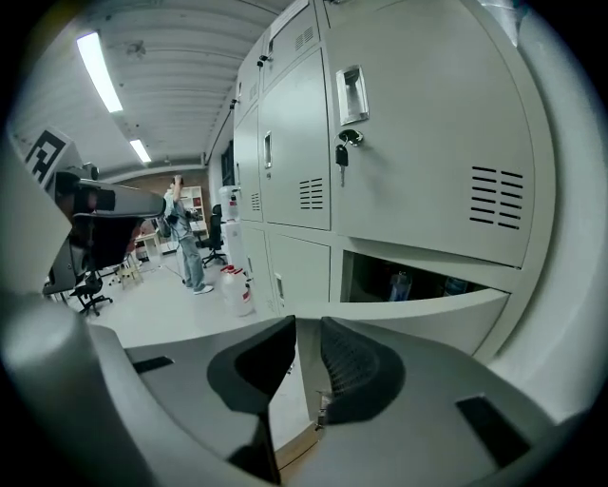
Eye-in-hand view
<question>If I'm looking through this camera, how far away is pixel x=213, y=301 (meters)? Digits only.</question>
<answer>1.673</answer>
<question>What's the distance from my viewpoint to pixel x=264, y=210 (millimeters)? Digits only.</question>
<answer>468</answer>
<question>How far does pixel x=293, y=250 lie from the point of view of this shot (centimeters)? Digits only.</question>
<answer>39.1</answer>
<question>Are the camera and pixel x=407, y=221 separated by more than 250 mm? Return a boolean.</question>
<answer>false</answer>
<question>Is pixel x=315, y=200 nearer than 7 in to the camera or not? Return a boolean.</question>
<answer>false</answer>
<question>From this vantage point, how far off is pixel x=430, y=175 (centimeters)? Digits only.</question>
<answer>12.2</answer>
